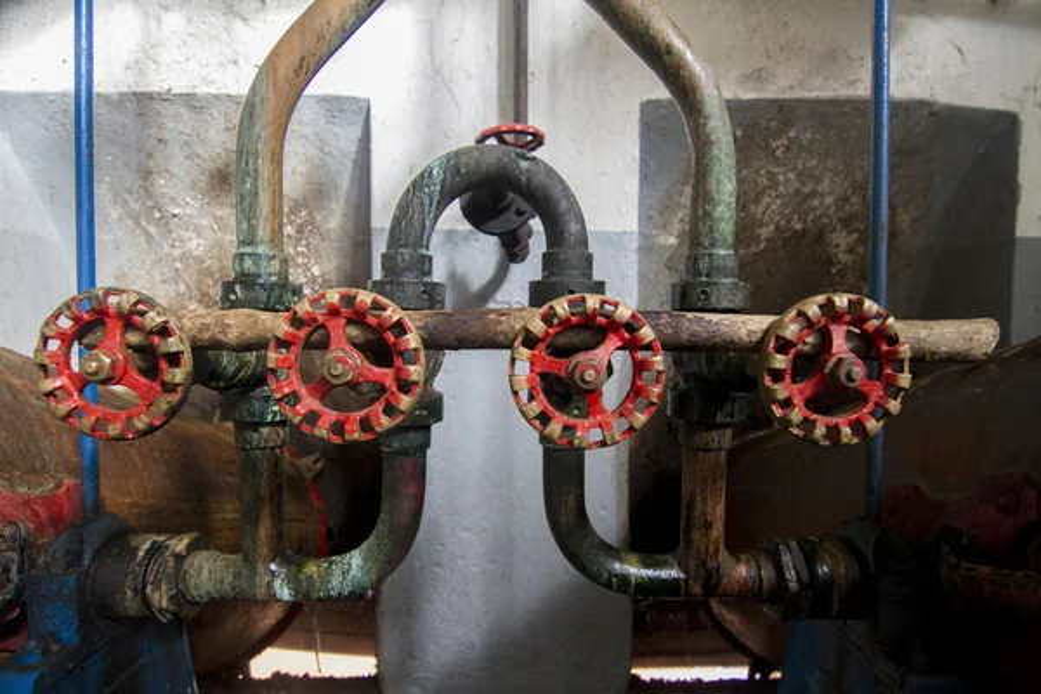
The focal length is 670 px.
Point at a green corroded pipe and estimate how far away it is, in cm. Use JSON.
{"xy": [325, 569], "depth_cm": 80.0}
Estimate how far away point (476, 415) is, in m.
1.085
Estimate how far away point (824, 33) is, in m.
1.125
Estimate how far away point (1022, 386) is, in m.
0.807
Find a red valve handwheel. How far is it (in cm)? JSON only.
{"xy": [113, 361], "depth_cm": 60.7}
